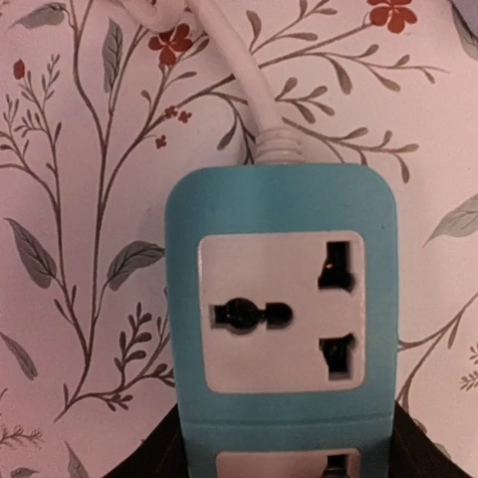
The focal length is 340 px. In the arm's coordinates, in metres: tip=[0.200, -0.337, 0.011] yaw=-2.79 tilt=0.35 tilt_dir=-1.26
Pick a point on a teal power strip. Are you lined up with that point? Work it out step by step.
Teal power strip: pixel (280, 299)
Going straight down, the gripper lands at: (288, 409)
Offset right in the picture ≈ -0.003 m
Offset up in the picture ≈ 0.042 m
Picture right, in the arm's axes = (cos(yaw), sin(yaw)) = (cos(-2.79), sin(-2.79)) = (-0.939, -0.344)
Picture up, in the arm's axes = (-sin(yaw), cos(yaw)) = (0.344, -0.939)
Move = offset right * picture right + offset up * picture up = -0.003 * (-0.939, -0.344) + 0.042 * (0.344, -0.939) = (0.017, -0.038) m
Target = tip + move = (0.200, -0.337) + (0.017, -0.038) = (0.217, -0.375) m
Distance to move = sqrt(0.017^2 + (-0.038)^2) = 0.042 m
Lined up (within 0.02 m)? 0.042 >= 0.02, so no
